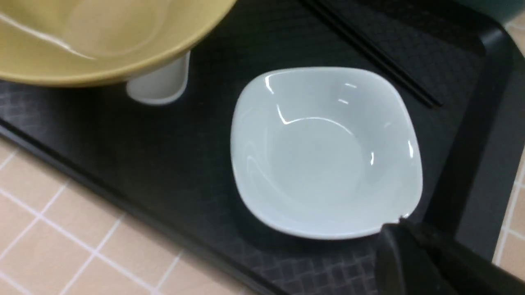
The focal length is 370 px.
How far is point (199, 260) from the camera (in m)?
0.238
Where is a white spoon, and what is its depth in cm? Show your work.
Pixel: (160, 85)
Endpoints: (133, 99), (188, 72)
Apparent size = sqrt((188 - 133)^2 + (99 - 72)^2) = 61 px
Real size: about 4.7 cm
Depth = focal length * real size / apparent size = 370 * 4.7 / 61 = 28.5 cm
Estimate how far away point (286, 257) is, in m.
0.244
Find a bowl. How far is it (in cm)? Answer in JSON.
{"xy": [103, 37], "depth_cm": 28.7}
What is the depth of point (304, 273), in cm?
24.1
